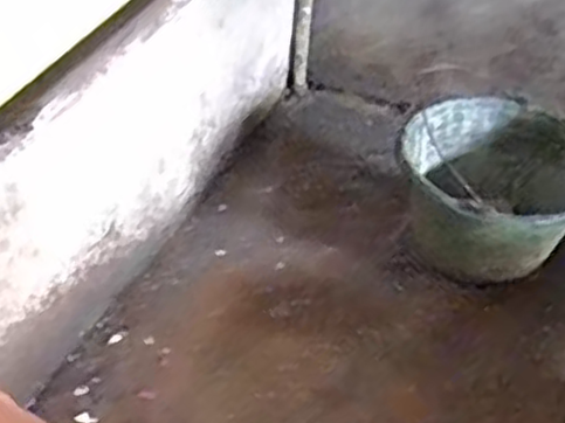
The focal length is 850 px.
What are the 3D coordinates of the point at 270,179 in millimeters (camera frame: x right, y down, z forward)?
(-19, -47, 1269)

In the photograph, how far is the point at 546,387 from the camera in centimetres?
100.0

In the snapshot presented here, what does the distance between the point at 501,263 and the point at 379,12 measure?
17.17 inches

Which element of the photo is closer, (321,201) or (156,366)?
(156,366)

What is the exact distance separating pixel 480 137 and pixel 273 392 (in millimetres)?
458

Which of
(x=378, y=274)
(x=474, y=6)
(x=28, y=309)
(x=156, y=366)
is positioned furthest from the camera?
(x=474, y=6)

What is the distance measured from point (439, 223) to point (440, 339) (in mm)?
171

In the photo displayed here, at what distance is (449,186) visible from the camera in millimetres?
1132

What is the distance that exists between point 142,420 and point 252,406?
0.127 metres

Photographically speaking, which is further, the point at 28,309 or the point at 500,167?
the point at 500,167

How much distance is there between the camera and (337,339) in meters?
1.051

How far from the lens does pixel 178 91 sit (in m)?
1.054

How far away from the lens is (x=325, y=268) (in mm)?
1143

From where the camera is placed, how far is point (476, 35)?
1.287 metres

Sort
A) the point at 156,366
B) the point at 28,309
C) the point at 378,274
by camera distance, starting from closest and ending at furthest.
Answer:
the point at 28,309
the point at 156,366
the point at 378,274

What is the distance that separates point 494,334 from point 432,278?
0.106 metres

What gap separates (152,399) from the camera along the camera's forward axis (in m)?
0.966

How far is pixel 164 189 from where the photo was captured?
3.675 feet

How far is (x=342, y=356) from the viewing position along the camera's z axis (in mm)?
1029

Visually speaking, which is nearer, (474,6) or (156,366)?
(156,366)

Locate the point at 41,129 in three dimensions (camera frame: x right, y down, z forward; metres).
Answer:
(-0.204, -0.071, 0.698)

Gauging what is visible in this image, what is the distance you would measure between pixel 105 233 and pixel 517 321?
509 mm

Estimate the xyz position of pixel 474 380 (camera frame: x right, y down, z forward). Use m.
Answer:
(0.214, 0.193, 1.017)
